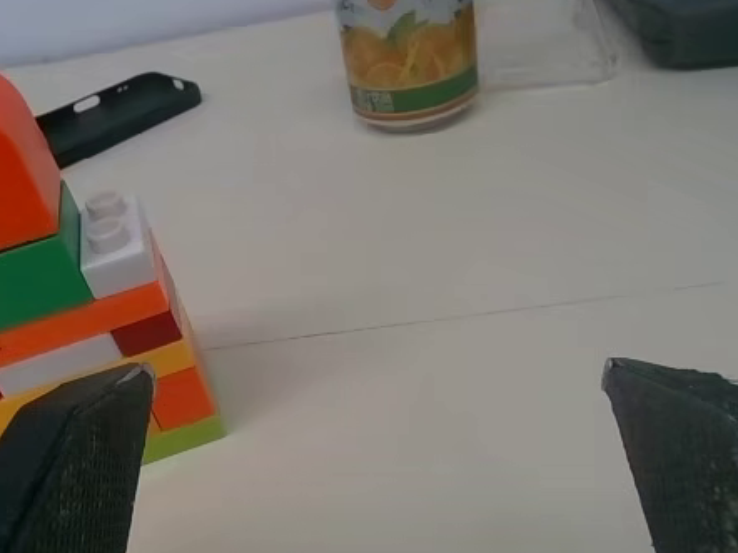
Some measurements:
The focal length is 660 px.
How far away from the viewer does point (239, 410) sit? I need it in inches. 7.9 in
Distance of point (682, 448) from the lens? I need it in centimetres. 8.1 cm
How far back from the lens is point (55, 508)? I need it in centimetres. 6.3 cm
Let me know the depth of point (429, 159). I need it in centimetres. 31.5 cm
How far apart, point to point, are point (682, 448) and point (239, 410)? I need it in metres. 0.145 m
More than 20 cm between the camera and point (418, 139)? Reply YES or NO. YES
